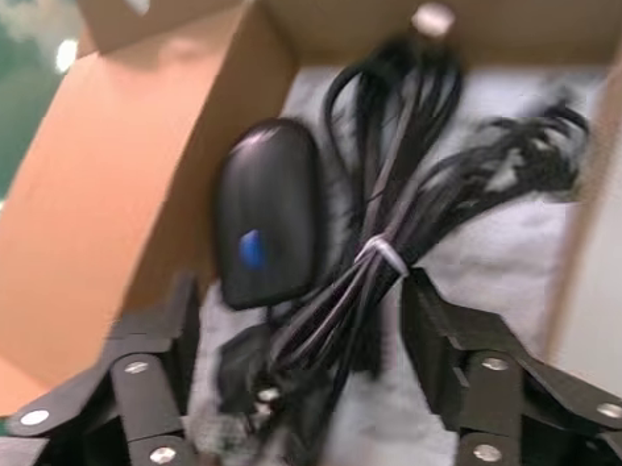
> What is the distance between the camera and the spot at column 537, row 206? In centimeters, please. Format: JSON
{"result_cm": 25.3}
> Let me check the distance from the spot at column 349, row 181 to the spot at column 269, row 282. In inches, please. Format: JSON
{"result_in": 2.5}
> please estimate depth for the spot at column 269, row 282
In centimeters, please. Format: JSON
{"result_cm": 26.2}
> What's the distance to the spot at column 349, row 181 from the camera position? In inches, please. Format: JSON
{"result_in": 11.0}
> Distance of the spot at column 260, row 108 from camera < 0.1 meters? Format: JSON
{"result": false}
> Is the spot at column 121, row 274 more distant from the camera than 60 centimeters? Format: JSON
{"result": false}
